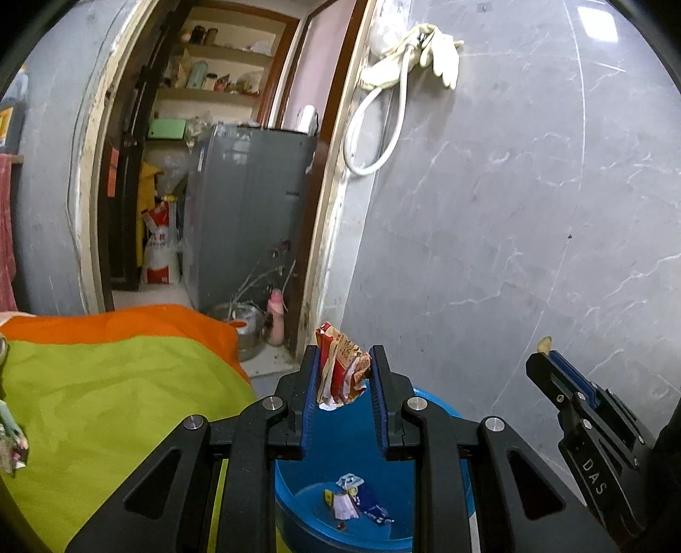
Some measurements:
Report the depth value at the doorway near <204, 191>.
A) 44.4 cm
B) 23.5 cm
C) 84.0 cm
C)

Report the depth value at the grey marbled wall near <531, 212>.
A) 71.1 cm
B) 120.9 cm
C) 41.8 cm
C)

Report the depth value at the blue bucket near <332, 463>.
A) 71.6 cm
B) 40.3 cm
B)

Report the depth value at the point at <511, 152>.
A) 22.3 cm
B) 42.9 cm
B)

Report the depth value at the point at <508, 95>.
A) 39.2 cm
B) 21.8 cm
A)

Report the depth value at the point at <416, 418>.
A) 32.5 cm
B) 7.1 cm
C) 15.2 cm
B)

